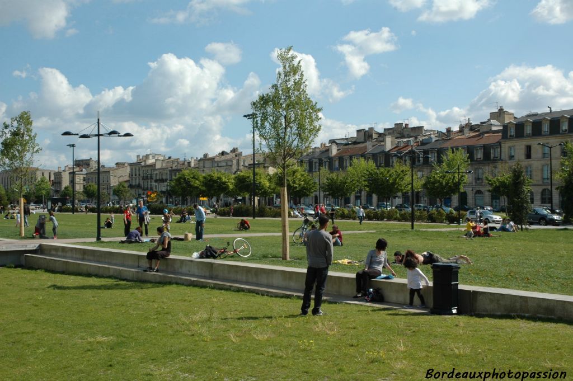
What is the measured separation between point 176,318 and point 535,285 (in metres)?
6.84

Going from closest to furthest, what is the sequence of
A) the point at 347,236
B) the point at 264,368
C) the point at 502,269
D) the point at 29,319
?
the point at 264,368 < the point at 29,319 < the point at 502,269 < the point at 347,236

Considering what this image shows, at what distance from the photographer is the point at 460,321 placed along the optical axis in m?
9.20

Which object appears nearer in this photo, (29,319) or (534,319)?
(534,319)

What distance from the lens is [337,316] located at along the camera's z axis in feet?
32.7

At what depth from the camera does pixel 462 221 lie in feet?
151

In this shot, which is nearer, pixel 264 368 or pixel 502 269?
pixel 264 368

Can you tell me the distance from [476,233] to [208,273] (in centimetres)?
1664

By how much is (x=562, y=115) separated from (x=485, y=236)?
5009 centimetres

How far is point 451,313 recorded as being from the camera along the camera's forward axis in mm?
9898

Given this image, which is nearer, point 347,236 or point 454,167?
point 347,236

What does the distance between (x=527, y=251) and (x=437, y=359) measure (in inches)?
575

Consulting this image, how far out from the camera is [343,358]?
23.9ft

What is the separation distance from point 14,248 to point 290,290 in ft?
44.0

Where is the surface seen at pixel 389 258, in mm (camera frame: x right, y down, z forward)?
(2942, 1940, 17234)

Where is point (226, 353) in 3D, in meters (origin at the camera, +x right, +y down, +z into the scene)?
(-0.78, 2.13, 7.83)

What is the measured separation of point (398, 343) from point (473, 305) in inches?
106

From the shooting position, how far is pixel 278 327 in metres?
9.30

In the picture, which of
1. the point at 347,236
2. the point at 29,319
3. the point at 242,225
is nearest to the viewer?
the point at 29,319

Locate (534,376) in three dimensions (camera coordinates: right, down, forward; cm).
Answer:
(255, 192, 620)

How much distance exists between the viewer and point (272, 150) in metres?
17.9

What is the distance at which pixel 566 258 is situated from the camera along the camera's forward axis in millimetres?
17312

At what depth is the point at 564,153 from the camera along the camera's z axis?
230ft
